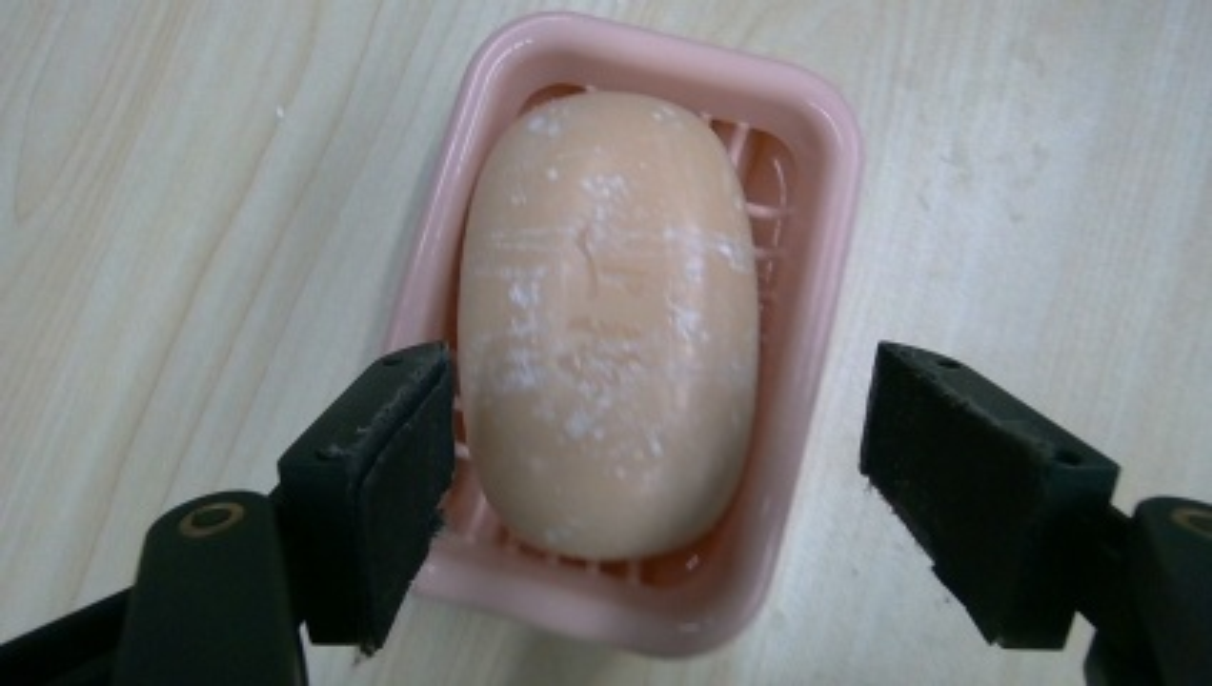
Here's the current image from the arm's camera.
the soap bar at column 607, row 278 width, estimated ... 55 millimeters
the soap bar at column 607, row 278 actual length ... 89 millimeters
